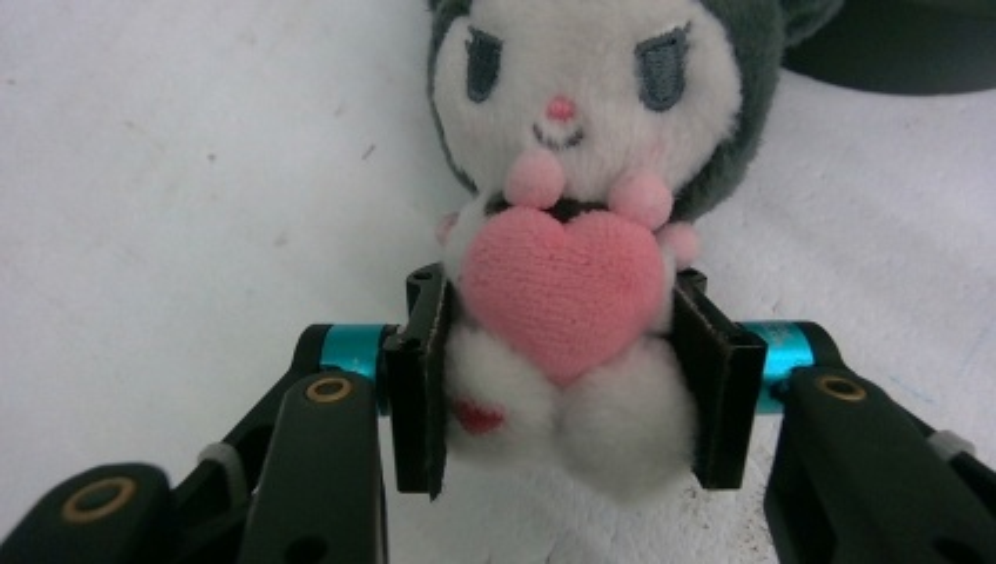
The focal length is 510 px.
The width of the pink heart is 1.2 inches.
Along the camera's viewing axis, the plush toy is 3.1 inches out.
